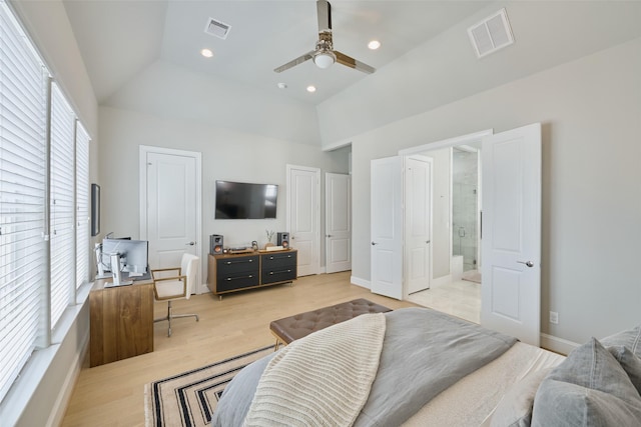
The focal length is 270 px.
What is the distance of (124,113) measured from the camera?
3.83 meters

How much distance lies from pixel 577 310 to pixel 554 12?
271 centimetres

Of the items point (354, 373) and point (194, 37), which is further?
point (194, 37)

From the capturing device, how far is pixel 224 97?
4156mm

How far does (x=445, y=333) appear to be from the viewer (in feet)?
5.18

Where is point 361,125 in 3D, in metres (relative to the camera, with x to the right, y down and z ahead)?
(0.72, -1.57, 4.72)

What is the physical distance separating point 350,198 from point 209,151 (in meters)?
3.23

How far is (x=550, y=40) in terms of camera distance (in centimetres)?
246

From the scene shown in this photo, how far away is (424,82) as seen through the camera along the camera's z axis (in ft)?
11.3

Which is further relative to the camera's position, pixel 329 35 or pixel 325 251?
pixel 325 251

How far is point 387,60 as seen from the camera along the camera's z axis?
3.44 m

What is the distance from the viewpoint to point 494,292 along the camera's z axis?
9.69 ft

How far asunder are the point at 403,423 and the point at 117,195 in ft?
14.5

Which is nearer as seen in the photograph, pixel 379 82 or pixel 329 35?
pixel 329 35

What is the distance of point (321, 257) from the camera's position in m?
5.87

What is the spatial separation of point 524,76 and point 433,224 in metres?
2.54

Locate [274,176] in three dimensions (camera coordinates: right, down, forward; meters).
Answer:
(-0.90, -0.73, 5.23)

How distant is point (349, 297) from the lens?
434cm

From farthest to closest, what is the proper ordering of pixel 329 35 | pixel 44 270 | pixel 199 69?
pixel 199 69
pixel 329 35
pixel 44 270

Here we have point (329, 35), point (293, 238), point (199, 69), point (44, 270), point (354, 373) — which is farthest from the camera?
point (293, 238)

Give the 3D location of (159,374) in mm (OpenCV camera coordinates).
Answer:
(-1368, 1372, 2260)

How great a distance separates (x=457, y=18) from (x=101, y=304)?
4.34m

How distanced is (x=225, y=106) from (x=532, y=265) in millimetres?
4579
